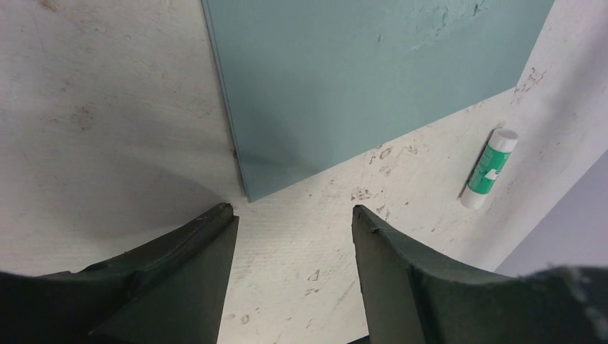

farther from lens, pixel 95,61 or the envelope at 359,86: the envelope at 359,86
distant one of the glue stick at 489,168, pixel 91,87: the glue stick at 489,168
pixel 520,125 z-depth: 290 mm
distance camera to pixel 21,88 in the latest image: 85 mm
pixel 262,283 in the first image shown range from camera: 209 mm
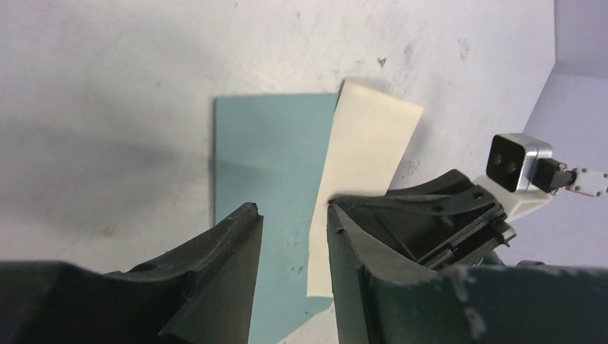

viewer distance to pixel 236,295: 99 mm
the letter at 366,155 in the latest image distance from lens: 240 mm
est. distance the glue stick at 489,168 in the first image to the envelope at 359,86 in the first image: 184 mm
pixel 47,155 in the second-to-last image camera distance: 98 mm
